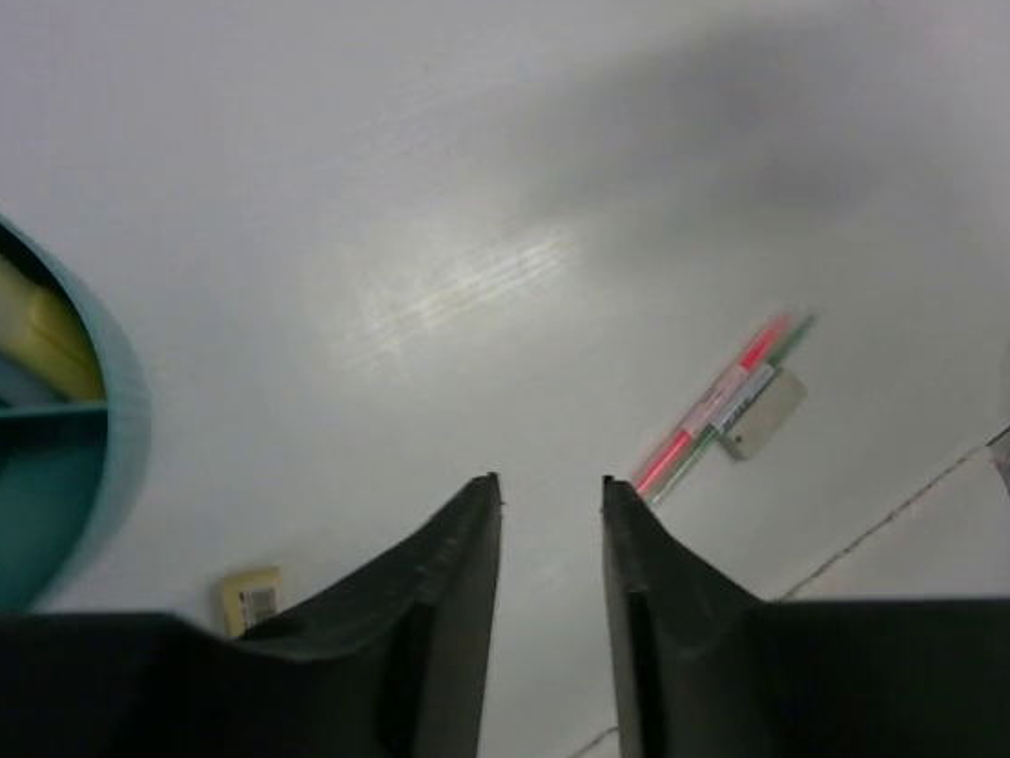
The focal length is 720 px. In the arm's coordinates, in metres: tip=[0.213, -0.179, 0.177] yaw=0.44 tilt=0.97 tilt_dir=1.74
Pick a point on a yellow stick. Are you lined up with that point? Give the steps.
Yellow stick: pixel (37, 327)
Going straight down, the gripper lands at: (413, 465)
Offset right in the image: about -0.122 m
Offset up in the image: about 0.045 m
Image right, in the arm's axes = (cos(yaw), sin(yaw)) = (cos(0.44), sin(0.44)) = (0.905, 0.426)
Image up, in the arm's axes = (-sin(yaw), cos(yaw)) = (-0.426, 0.905)
Move = offset right * image right + offset up * image up = -0.122 * (0.905, 0.426) + 0.045 * (-0.426, 0.905) = (-0.130, -0.011) m
New position = tip + move = (0.213, -0.179) + (-0.130, -0.011) = (0.083, -0.190) m
Length of the move = sqrt((-0.130)^2 + (-0.011)^2) = 0.130 m
Lined up (within 0.02 m)? 0.130 >= 0.02, so no
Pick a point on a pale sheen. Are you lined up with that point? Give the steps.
Pale sheen: pixel (456, 294)
Going straight down, the gripper lands at: (413, 465)
Offset right in the image: about 0.019 m
Offset up in the image: about 0.078 m
Image right, in the arm's axes = (cos(yaw), sin(yaw)) = (cos(0.44), sin(0.44)) = (0.905, 0.426)
Image up, in the arm's axes = (-sin(yaw), cos(yaw)) = (-0.426, 0.905)
Move = offset right * image right + offset up * image up = 0.019 * (0.905, 0.426) + 0.078 * (-0.426, 0.905) = (-0.016, 0.079) m
New position = tip + move = (0.213, -0.179) + (-0.016, 0.079) = (0.197, -0.100) m
Length of the move = sqrt((-0.016)^2 + 0.079^2) = 0.081 m
Lined up (within 0.02 m)? 0.081 >= 0.02, so no
